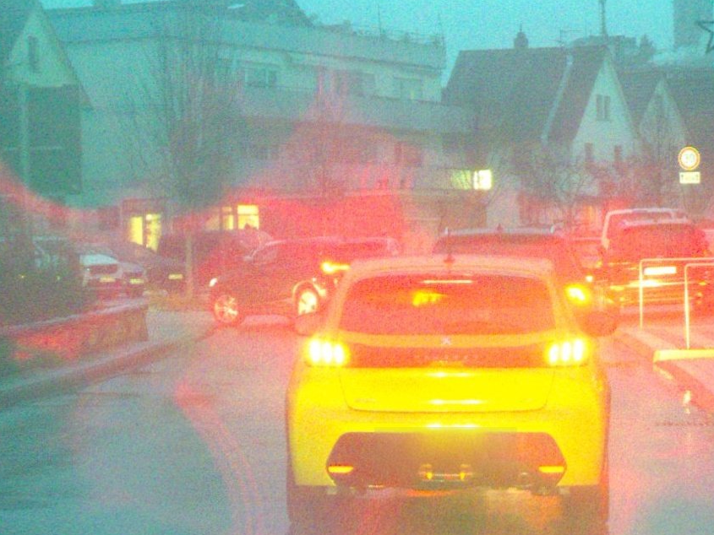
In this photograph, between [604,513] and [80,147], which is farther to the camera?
[80,147]

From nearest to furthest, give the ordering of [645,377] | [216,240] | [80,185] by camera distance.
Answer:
[645,377] → [80,185] → [216,240]

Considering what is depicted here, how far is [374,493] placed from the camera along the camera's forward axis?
1460 centimetres

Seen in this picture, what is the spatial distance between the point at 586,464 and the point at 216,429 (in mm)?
1872

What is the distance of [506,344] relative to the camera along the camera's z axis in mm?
14596

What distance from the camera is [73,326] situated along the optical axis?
34.2m

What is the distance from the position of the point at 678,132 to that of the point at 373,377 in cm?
6330

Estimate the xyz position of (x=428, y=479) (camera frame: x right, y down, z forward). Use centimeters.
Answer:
(36, 106, 1450)

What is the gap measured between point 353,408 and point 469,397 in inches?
23.3

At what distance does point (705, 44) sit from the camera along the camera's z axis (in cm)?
7688

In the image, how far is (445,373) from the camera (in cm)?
1452

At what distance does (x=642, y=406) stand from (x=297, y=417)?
5.70 feet

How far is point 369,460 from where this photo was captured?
14598 mm

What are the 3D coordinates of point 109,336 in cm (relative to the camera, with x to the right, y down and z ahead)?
(-318, 88, 3732)

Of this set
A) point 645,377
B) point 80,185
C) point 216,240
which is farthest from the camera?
point 216,240

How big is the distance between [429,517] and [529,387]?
828mm

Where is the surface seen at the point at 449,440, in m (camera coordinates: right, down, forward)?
(0.46, 0.87, 14.50)

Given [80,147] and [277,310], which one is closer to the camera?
[277,310]

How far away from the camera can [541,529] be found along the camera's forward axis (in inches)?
570

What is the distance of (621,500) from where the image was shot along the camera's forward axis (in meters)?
14.6

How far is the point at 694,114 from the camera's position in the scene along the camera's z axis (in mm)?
77045

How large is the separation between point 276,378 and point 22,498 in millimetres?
2471
